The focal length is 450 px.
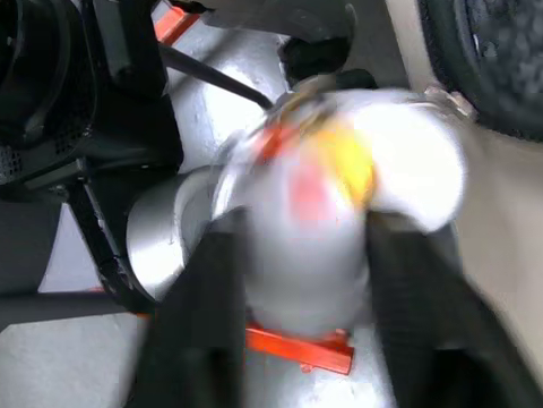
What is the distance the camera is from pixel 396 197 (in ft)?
0.330

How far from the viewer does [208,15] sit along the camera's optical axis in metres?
0.388

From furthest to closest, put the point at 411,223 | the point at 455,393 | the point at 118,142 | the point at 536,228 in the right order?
the point at 118,142 > the point at 536,228 > the point at 411,223 > the point at 455,393

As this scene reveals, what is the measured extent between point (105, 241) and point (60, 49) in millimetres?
107

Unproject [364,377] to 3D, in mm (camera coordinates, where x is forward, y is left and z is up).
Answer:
(820, -168, -312)

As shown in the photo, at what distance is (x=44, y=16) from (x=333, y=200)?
0.581ft

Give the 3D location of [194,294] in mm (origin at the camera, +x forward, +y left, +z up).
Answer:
(75, 13, -15)

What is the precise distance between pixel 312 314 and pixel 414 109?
2.11 inches

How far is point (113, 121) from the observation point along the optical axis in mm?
228

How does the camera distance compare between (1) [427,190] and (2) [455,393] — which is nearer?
(2) [455,393]

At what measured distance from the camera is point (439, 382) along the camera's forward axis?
6.7 centimetres

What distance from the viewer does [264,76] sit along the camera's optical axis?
0.919 meters

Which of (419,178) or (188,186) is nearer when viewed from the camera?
(419,178)

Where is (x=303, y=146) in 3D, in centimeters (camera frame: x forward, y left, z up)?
(9.9, -0.7, 1.3)

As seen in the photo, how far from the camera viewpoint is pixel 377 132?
3.94 inches

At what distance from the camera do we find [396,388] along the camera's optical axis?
7.7cm

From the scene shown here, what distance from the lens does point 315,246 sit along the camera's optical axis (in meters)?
0.096

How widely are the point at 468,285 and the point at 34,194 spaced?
9.01 inches

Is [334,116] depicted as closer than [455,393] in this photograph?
No

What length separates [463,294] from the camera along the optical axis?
2.90 inches

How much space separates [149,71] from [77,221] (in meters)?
0.095

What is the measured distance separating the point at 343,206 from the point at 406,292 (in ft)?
0.081

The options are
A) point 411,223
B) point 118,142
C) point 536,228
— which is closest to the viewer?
point 411,223
